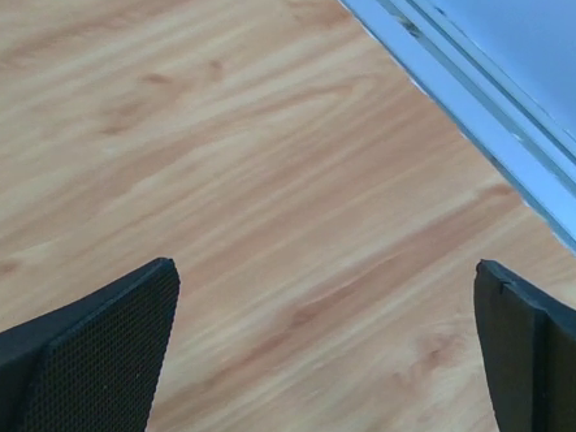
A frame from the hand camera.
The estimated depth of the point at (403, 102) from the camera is 346 mm.
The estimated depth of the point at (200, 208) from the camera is 321 mm.
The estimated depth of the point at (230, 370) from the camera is 281 mm.
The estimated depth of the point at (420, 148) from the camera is 331 mm.
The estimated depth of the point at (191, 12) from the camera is 387 mm.
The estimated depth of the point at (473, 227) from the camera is 307 mm.
